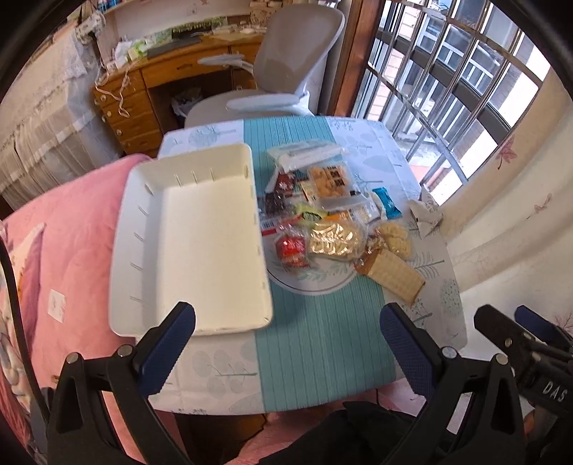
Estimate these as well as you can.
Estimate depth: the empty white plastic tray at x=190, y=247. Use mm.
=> 374 millimetres
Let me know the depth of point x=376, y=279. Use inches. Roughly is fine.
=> 14 inches
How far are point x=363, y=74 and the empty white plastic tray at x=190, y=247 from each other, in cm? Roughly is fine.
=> 102 centimetres
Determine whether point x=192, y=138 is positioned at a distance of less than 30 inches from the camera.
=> yes
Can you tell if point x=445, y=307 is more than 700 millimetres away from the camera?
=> no
